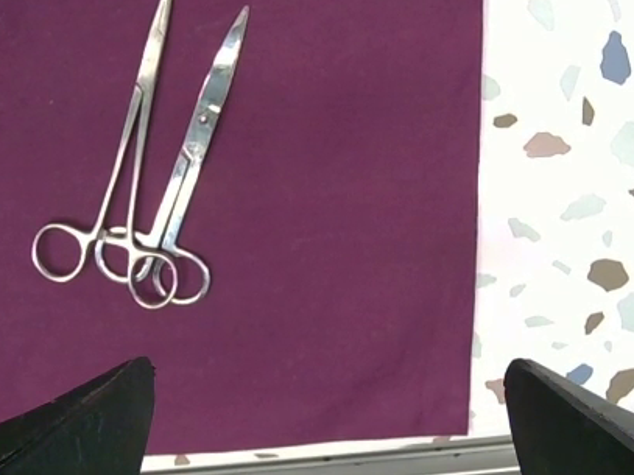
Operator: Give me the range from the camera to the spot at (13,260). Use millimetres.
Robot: Approximately 292 mm.
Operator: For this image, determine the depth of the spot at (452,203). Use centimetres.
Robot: About 28 cm.
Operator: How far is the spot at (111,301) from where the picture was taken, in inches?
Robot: About 12 in.
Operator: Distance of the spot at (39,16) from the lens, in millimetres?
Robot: 259 mm or so.
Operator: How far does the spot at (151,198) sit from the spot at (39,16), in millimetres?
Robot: Approximately 84 mm.
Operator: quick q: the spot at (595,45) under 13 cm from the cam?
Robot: No.
